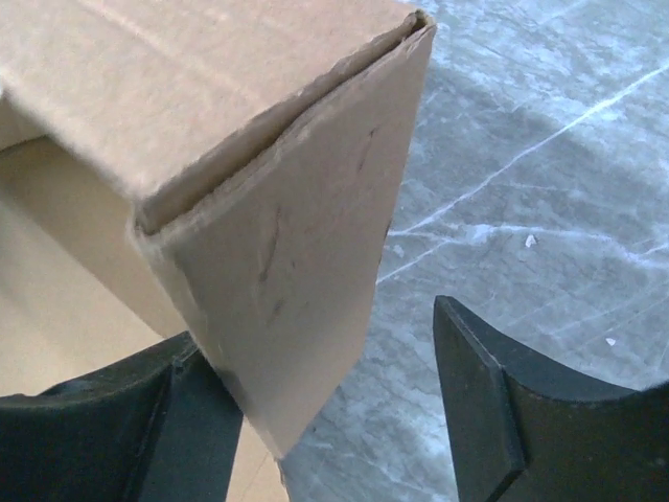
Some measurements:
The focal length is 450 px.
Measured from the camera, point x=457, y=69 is 32.5 centimeters away.
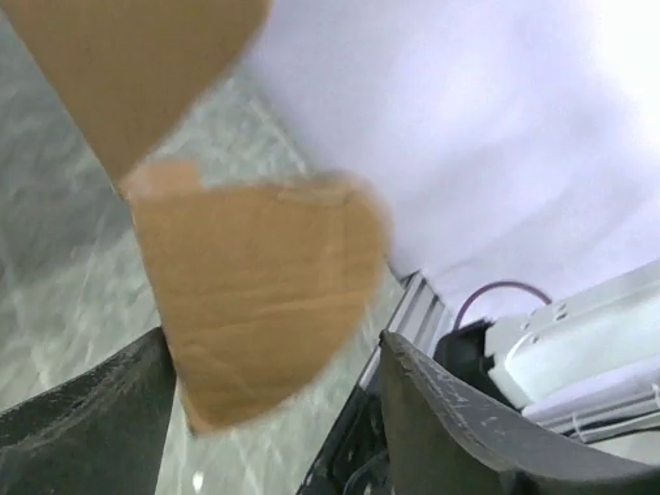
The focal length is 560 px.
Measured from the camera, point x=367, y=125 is 74.2 centimeters away.
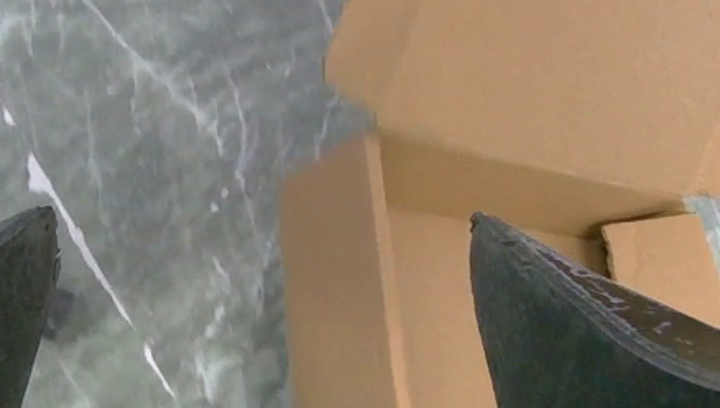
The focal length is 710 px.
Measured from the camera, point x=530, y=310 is 11.6 centimeters away.
